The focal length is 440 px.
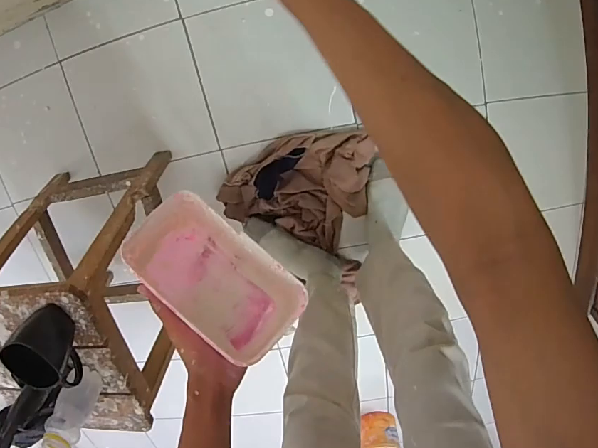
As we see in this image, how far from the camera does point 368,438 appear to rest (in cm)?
129.1

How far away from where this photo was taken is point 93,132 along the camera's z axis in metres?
0.920

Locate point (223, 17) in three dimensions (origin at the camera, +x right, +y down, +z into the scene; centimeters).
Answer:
(-14.5, -42.2, 81.2)

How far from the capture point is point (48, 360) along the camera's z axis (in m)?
0.440

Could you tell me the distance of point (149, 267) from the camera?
49.1 centimetres

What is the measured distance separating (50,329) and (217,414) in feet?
0.787

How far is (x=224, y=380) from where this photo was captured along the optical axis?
0.454 m

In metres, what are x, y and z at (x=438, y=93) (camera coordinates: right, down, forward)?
(0.090, -0.082, 0.260)

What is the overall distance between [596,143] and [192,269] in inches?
39.00

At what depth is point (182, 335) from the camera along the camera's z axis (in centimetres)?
44.3

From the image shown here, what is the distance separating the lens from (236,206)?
0.990m

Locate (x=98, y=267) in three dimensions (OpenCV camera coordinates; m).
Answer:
(-0.286, 0.062, 0.579)

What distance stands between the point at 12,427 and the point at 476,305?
543 mm

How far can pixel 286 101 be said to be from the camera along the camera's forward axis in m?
0.898

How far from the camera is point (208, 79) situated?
87.1 cm
